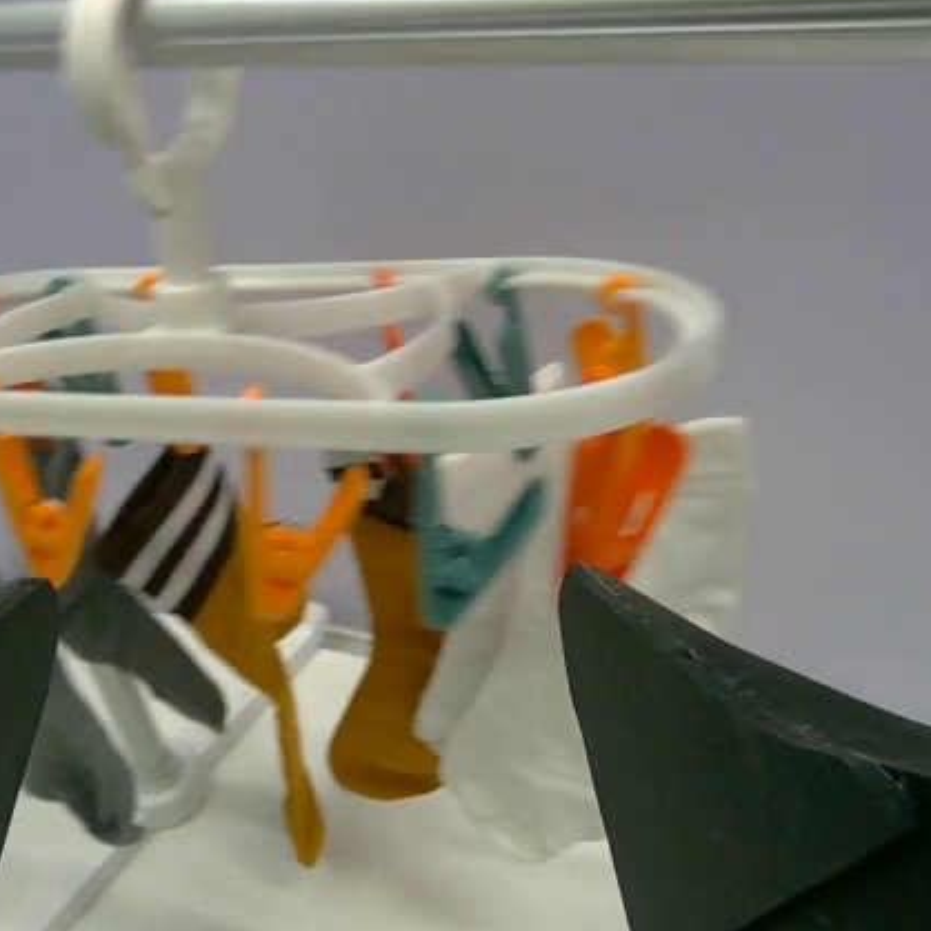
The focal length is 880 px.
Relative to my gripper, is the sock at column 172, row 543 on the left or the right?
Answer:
Left.
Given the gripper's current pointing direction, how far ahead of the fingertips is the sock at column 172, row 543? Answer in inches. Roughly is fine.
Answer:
5 inches.
